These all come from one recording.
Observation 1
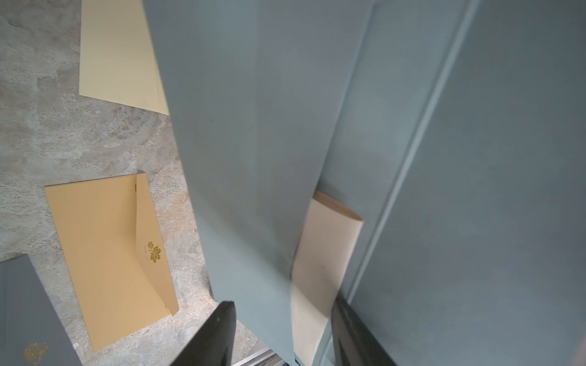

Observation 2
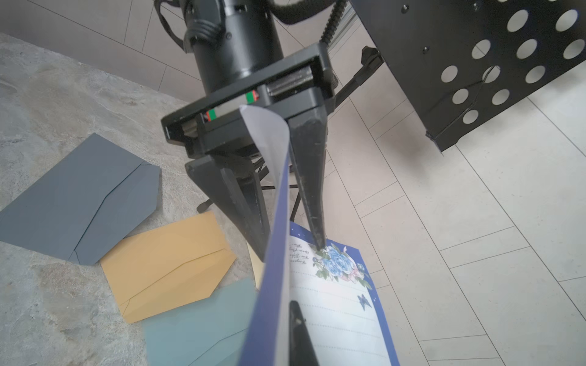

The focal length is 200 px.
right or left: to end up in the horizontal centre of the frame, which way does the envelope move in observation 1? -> right
